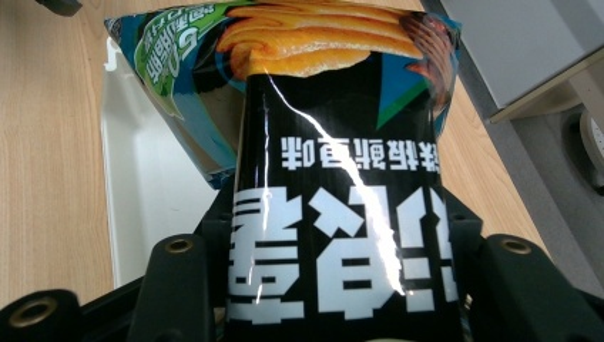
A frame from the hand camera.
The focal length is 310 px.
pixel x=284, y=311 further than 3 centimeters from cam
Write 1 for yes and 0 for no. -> 1
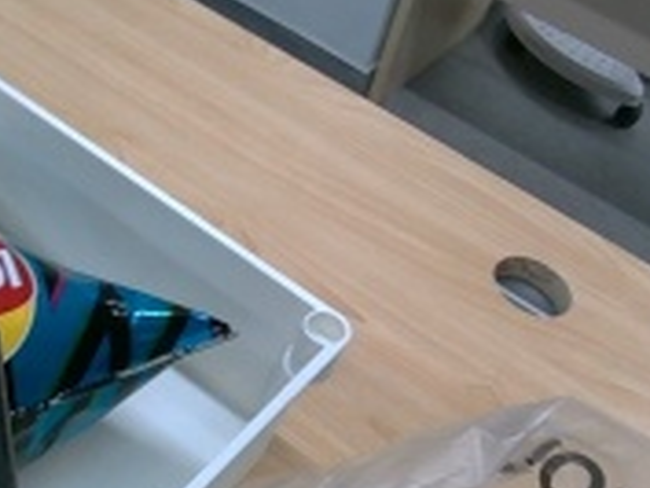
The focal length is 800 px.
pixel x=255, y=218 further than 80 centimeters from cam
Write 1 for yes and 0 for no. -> 0
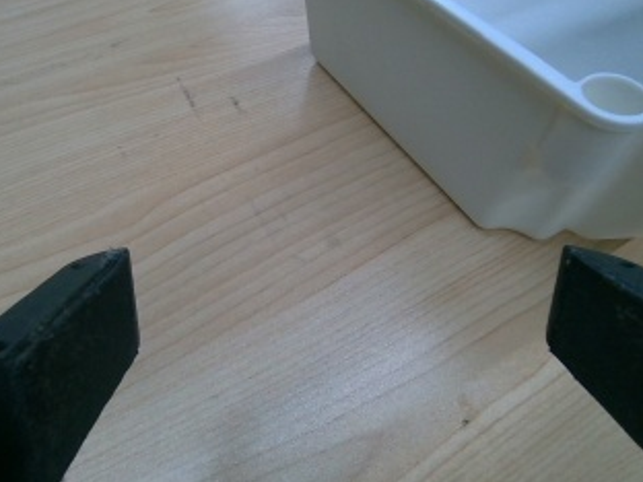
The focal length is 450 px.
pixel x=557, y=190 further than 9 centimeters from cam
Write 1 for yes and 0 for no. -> 1
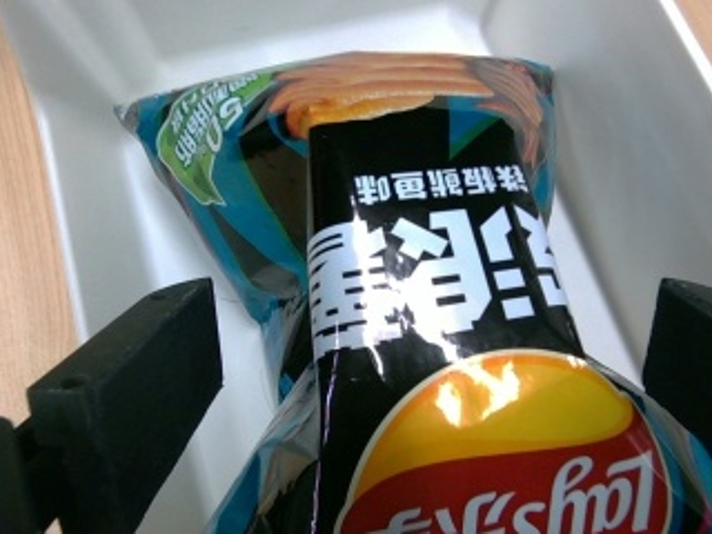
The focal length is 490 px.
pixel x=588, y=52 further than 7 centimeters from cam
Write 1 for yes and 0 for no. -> 1
